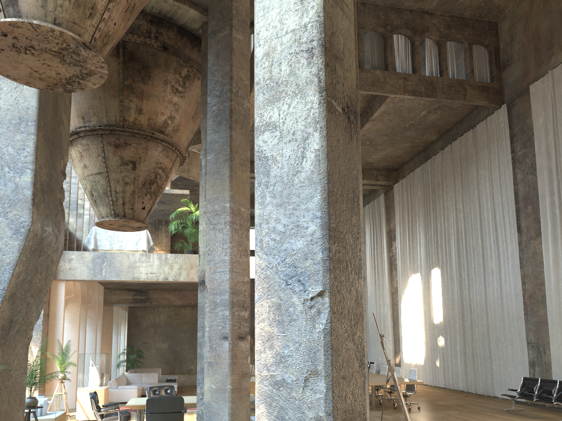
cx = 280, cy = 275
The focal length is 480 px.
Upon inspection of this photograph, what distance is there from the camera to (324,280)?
169 cm

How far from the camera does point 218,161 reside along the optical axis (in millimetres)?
4714

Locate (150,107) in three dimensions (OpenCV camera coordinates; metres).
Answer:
(-1.93, -2.49, 7.15)

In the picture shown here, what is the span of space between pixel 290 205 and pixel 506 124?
14.6m

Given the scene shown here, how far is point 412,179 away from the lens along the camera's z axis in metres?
19.8

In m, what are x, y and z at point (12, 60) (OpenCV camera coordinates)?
(-1.79, -1.44, 3.23)

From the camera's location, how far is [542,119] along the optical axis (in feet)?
41.9

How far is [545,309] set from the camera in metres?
12.8

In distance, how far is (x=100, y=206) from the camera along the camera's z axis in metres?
7.47

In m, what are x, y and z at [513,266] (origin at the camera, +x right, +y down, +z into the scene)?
(6.64, -0.26, 13.78)

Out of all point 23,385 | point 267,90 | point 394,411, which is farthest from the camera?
point 394,411

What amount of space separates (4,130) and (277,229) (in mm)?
4204

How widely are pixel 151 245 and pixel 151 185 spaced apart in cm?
553

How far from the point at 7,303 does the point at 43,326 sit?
23.3 feet

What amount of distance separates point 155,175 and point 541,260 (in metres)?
10.5

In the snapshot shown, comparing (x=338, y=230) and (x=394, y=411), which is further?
(x=394, y=411)

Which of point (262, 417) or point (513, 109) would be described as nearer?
point (262, 417)

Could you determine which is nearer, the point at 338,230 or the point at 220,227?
the point at 338,230

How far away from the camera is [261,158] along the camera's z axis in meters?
1.90

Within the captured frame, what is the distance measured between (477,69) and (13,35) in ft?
49.6

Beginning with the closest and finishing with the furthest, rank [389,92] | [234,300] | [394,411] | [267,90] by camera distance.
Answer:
[267,90]
[234,300]
[394,411]
[389,92]

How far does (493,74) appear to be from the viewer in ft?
48.5

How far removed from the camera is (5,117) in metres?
4.79
